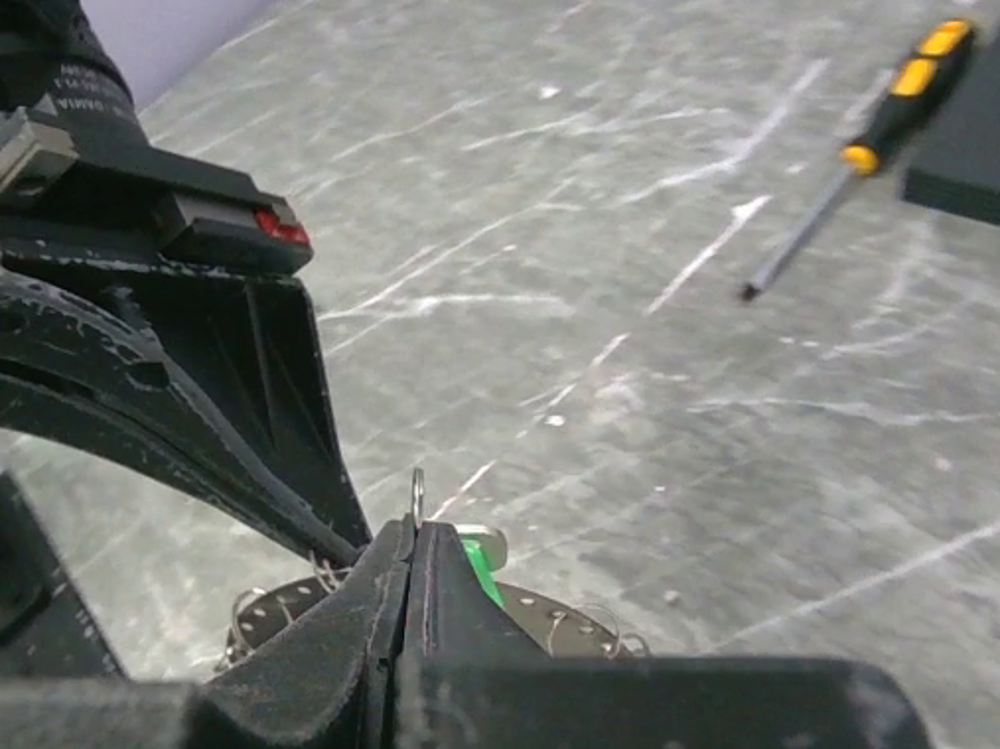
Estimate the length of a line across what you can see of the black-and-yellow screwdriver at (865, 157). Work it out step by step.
Real span ≈ 18.0 cm
Opposite edges: (770, 285), (969, 20)
Apparent span = √((969 − 770)² + (285 − 20)²) = 331 px
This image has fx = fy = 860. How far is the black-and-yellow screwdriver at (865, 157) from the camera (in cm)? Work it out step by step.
Distance = focal length × real span / apparent span = 860 × 18.0 / 331 = 46.8 cm
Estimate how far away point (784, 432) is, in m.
0.402
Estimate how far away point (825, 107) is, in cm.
49.3
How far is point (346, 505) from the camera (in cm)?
23.9
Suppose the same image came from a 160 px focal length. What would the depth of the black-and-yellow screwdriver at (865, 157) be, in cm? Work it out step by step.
Distance = focal length × real span / apparent span = 160 × 18.0 / 331 = 8.7 cm
